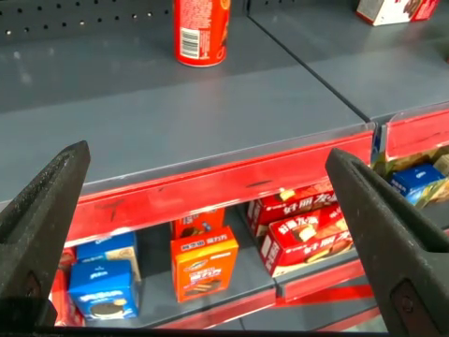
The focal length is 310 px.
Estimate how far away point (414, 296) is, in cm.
7.7
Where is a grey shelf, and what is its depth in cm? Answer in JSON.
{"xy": [118, 111], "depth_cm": 32.1}
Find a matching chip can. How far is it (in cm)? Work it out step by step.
Location: (200, 30)
Opposite edges: (175, 33), (226, 33)
Size in the image = 226 - 175 = 51 px
Actual size ≈ 5.9 cm
Depth = focal length × actual size / size in the image = 310 × 5.9 / 51 = 35.9 cm
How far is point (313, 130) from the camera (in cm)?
30.1
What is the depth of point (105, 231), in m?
0.26
